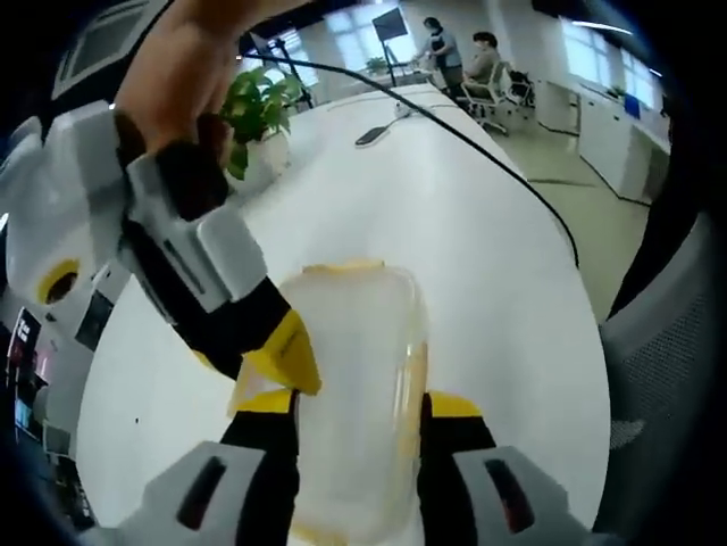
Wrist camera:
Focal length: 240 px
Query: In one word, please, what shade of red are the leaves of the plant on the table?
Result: Green
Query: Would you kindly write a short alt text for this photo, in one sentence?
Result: Robotic grippers handle a clear container on a tabletop in an office, with two people in the background.
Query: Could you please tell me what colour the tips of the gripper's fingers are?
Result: Yellow
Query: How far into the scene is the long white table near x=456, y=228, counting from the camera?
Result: 26.4 centimetres
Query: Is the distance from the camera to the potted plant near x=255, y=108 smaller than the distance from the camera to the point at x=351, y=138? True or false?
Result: true
